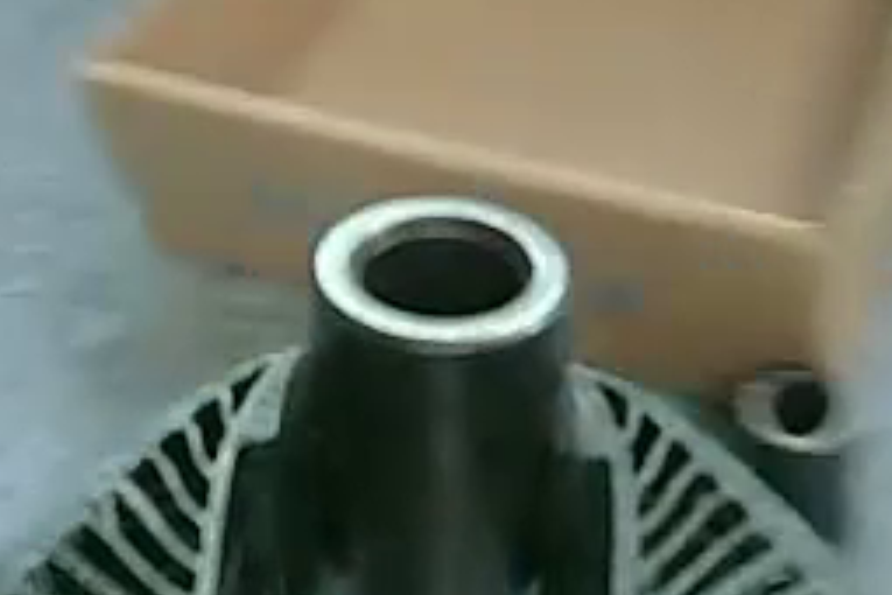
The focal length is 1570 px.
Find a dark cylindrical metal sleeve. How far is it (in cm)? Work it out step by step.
Location: (425, 397)
Opposite edges: (290, 437), (547, 466)
Apparent size = √((547 − 290)² + (466 − 437)²) = 259 px
Real size ≈ 1.9 cm
Distance from the camera = focal length × real size / apparent size = 1570 × 1.9 / 259 = 11.5 cm
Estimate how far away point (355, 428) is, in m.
0.11
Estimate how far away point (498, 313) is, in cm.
12.0
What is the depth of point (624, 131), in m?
0.35
